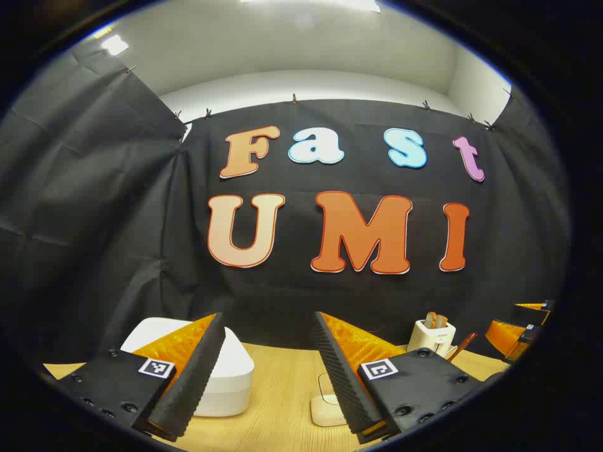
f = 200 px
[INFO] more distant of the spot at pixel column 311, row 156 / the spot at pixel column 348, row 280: The spot at pixel column 311, row 156
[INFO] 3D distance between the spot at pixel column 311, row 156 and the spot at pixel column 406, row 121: 56cm
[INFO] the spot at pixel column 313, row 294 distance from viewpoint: 68cm
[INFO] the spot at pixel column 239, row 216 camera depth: 78cm
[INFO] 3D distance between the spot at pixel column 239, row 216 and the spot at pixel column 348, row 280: 50cm
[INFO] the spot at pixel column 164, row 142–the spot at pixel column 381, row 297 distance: 142cm
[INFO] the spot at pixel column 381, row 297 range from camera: 65cm
